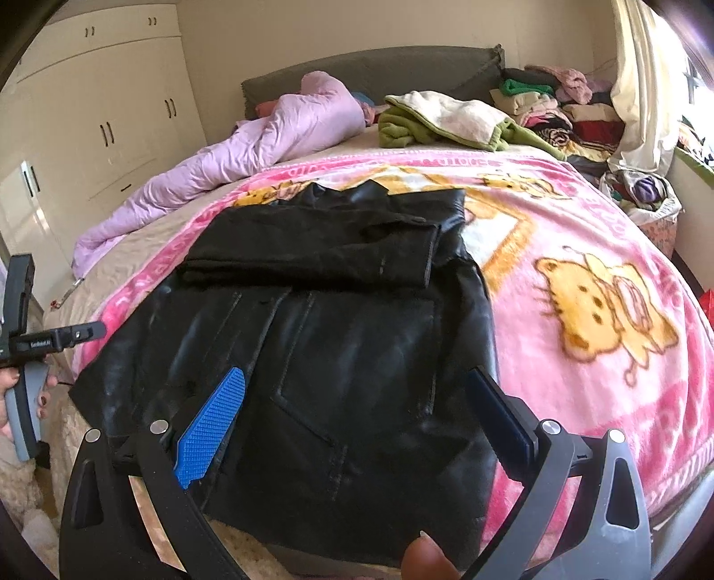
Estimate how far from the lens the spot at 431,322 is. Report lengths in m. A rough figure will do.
0.24
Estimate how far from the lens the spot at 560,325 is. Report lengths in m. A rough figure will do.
0.21
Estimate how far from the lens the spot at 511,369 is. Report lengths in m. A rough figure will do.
0.20
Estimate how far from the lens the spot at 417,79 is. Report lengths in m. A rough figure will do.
1.52
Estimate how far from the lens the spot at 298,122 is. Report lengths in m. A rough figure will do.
0.92
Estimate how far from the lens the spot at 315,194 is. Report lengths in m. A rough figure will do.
0.51
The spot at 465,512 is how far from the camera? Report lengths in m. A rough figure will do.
0.12
